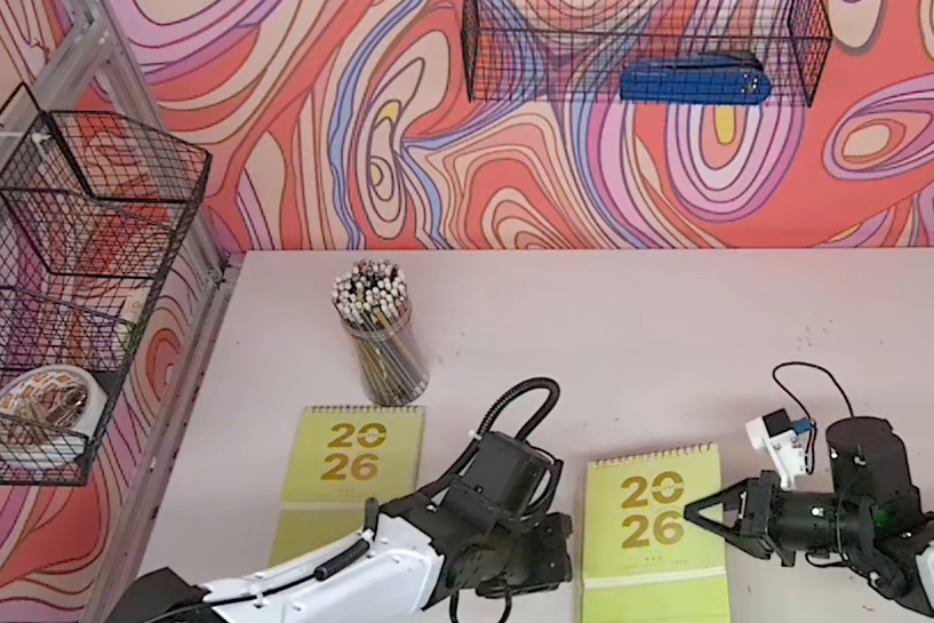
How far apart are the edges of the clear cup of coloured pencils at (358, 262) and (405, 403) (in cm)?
19.3
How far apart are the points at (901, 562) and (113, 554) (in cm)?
86.8
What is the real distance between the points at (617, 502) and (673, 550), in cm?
8.7
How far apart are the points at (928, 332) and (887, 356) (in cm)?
7.5
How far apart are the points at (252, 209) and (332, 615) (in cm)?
83.1
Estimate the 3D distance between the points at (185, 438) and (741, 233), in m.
0.804
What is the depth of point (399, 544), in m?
0.600
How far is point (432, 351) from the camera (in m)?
1.132
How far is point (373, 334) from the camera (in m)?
0.957
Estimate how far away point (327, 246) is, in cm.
125.3
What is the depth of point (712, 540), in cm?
83.1
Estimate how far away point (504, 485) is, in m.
0.700
